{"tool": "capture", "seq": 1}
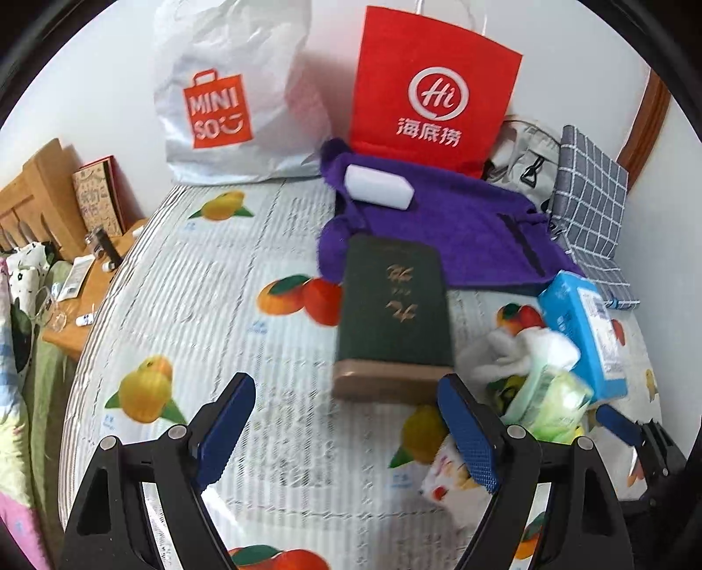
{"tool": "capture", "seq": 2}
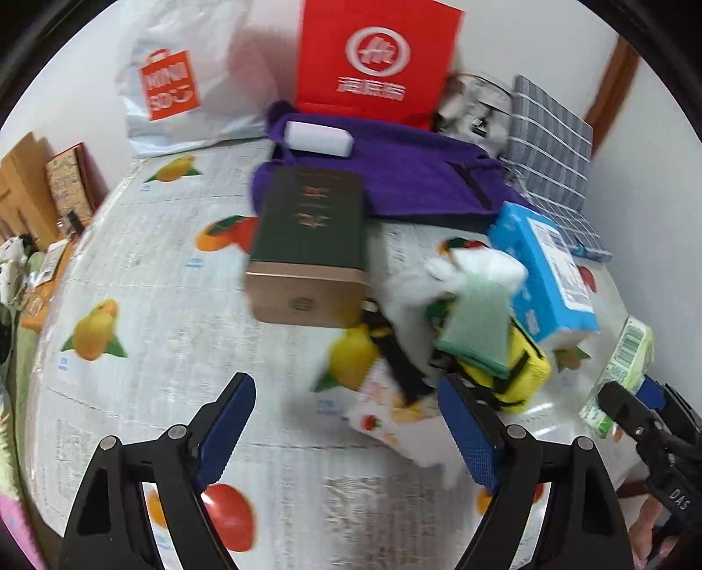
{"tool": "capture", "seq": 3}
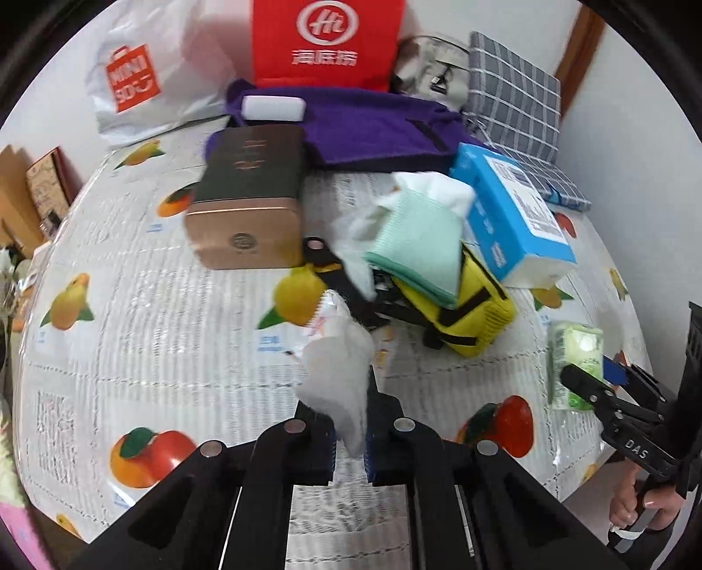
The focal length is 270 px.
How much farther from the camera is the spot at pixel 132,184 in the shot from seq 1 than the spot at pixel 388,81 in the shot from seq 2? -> 16.2 cm
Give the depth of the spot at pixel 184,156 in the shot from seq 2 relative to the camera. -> 29.9 cm
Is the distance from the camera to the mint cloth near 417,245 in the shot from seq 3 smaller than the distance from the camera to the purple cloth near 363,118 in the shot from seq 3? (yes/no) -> yes
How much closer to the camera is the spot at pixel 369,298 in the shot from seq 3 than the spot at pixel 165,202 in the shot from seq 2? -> 5.2 cm
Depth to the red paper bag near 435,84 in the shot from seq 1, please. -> 25.9 cm
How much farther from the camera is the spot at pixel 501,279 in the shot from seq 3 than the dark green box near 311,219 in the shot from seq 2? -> 3.7 cm
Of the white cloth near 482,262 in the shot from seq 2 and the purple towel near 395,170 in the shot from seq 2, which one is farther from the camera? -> the purple towel
